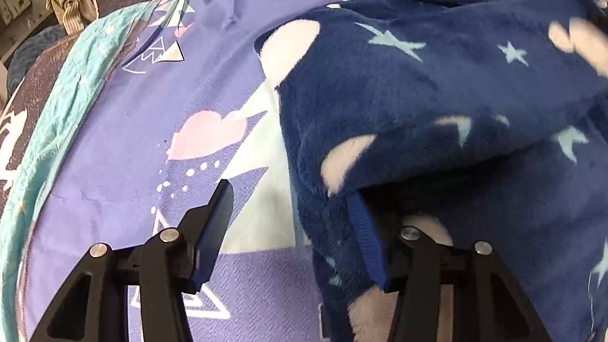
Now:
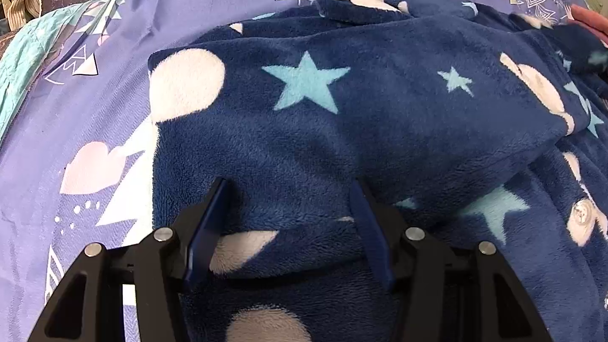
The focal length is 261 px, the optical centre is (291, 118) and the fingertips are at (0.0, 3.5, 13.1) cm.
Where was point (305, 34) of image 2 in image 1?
[388, 16]
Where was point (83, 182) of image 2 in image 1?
[195, 147]
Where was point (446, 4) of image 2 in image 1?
out of view
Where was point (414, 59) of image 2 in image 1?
[476, 36]
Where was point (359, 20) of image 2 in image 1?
out of view
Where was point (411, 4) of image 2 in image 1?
out of view
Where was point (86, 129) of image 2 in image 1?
[191, 101]
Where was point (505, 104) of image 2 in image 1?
[556, 70]
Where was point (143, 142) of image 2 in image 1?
[263, 104]
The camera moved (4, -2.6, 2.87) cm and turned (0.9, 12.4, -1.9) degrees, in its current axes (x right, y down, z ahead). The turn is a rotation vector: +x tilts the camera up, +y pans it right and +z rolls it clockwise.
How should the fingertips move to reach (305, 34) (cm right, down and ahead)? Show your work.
Same point in image 1: (388, 16)
Lens distortion: too large to triangulate
Depth by eye ≈ 19.7 cm
Right of the camera ≈ 1.1 cm
Down from the camera ≈ -6.6 cm
From the fingertips = (right, down, depth) - fingertips = (1.1, -6.6, 19.7) - (0.0, 3.5, 13.1) = (1.1, -10.1, 6.6) cm
Between the fingers? no
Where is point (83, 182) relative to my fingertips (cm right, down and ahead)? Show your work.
Same point in image 1: (195, 147)
Lens distortion: too large to triangulate
Depth by eye ≈ 14.4 cm
Right of the camera ≈ -15.6 cm
Down from the camera ≈ 4.8 cm
From the fingertips = (right, down, depth) - fingertips = (-15.6, 4.8, 14.4) - (0.0, 3.5, 13.1) = (-15.6, 1.3, 1.3) cm
Between the fingers? no
